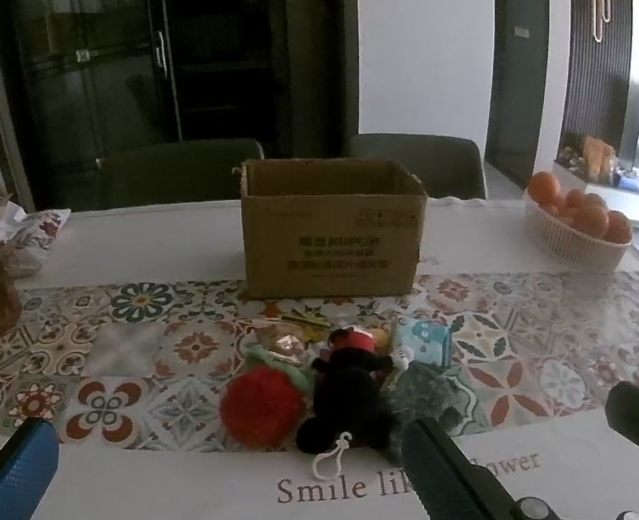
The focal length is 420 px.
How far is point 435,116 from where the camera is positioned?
1.638 metres

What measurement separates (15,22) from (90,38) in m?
0.379

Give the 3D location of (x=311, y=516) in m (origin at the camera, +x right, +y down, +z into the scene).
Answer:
(0.003, 0.216, 0.309)

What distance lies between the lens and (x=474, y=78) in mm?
1563

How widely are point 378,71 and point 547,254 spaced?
42.16 inches

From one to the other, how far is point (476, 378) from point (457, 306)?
13.7 cm

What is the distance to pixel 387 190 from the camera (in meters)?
0.645

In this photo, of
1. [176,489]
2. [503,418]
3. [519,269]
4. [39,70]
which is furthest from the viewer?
[39,70]

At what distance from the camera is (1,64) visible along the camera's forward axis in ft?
4.185

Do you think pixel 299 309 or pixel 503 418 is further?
pixel 299 309

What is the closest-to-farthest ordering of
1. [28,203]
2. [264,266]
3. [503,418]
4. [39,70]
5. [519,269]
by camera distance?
[503,418], [264,266], [519,269], [39,70], [28,203]

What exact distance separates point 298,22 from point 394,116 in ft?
1.817

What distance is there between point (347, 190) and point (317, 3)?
1.315 meters

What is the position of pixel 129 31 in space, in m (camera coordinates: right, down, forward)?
(-0.700, -0.945, 1.377)

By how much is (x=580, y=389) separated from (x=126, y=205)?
35.04 inches

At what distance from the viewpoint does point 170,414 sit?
0.388m

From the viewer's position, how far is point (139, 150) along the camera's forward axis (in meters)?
0.815

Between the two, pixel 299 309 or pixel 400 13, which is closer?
pixel 299 309

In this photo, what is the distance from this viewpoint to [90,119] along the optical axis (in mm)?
1545

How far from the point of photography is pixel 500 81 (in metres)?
3.241

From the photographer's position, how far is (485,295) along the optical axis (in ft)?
1.968

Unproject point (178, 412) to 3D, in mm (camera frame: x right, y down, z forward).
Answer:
(-142, 157, 392)

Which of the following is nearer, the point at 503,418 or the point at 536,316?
the point at 503,418
